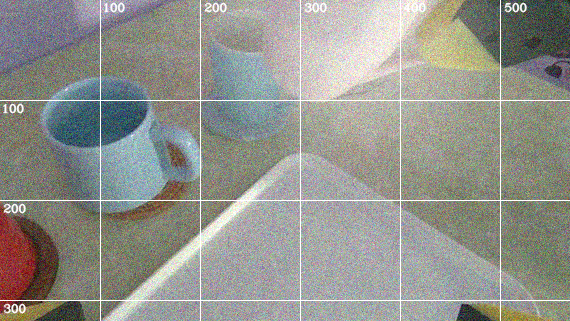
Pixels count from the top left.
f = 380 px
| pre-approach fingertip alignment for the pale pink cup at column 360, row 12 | 2 inches right, 2 inches up |
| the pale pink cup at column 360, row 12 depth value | 7 inches |
